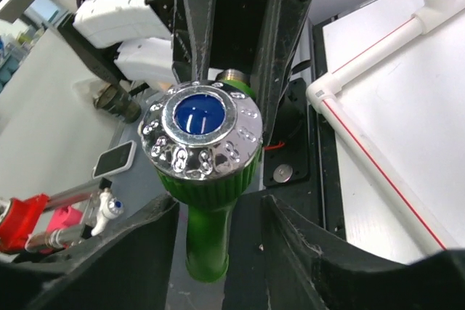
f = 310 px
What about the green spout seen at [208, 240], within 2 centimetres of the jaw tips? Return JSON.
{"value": false}
